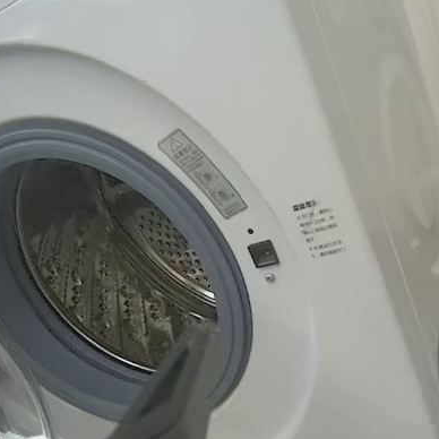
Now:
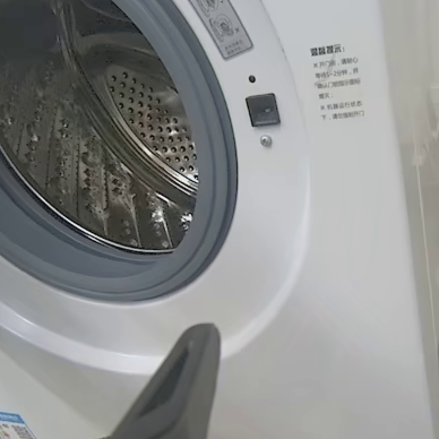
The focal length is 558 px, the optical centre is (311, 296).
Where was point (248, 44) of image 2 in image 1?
[243, 205]
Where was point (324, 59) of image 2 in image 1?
[304, 212]
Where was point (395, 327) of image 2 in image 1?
[408, 423]
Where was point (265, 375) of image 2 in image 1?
out of view
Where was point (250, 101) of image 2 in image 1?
[252, 248]
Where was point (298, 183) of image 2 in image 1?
[302, 308]
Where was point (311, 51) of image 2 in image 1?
[293, 207]
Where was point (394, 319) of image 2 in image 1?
[406, 416]
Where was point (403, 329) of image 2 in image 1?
[416, 424]
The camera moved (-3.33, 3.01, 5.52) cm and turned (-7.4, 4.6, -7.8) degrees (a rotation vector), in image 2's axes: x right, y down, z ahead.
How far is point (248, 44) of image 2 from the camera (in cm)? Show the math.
Same point in image 1: (243, 205)
Lens distortion: small
Without the rotation = (243, 205) rotated by (7.4, -4.6, 7.8) degrees = (213, 116)
Parallax in y = 116 - 44 = 72 px
Pixels from centre = 116 - 296 = -180 px
Depth = (focal length × move down - pixels from centre × move ahead) / parallax = (558 × 3.01 - (-180) × 5.52) / 72 = (1679.58 - (-993.6)) / 72 = 2673.18 / 72 = 37.1 cm
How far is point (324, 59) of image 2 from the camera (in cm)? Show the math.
Same point in image 1: (304, 212)
Lens distortion: small
Without the rotation = (304, 212) rotated by (7.4, -4.6, 7.8) degrees = (275, 133)
Parallax in y = 133 - 59 = 74 px
Pixels from centre = 133 - 296 = -163 px
Depth = (focal length × move down - pixels from centre × move ahead) / parallax = (558 × 3.01 - (-163) × 5.52) / 74 = (1679.58 - (-899.76)) / 74 = 2579.34 / 74 = 34.9 cm
